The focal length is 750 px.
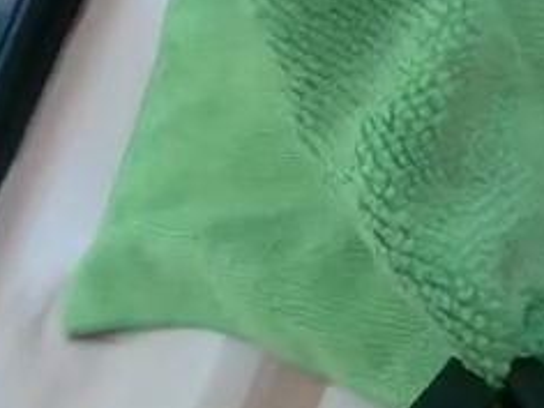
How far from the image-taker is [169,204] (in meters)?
0.241

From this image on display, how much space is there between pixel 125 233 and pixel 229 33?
2.86 inches

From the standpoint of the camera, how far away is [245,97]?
0.235 metres

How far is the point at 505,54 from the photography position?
129mm

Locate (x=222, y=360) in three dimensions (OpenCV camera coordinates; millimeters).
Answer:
(-13, 44, 212)

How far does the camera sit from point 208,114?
0.802 feet

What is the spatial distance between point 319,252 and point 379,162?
6.0 centimetres

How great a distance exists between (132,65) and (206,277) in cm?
12.5

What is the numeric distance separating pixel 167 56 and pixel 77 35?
100 millimetres

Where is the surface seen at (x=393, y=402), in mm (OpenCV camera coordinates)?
(26, 43, 159)

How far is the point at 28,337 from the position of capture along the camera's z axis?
0.965ft

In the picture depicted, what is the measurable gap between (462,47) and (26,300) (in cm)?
22.6

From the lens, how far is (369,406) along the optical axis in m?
0.169

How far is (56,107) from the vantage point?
349 millimetres

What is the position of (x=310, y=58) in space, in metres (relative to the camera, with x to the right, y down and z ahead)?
(0.007, -0.026, 0.140)

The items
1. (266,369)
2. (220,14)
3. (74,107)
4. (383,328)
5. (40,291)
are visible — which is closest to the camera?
(383,328)

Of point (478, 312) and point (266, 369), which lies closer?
point (478, 312)

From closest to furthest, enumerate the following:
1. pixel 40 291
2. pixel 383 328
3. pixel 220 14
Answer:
pixel 383 328
pixel 220 14
pixel 40 291

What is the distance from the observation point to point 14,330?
30.5 centimetres

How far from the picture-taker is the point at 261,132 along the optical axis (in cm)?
22.3

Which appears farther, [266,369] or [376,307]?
[266,369]

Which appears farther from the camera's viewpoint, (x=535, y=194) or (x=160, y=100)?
(x=160, y=100)

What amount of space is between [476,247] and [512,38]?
0.043m
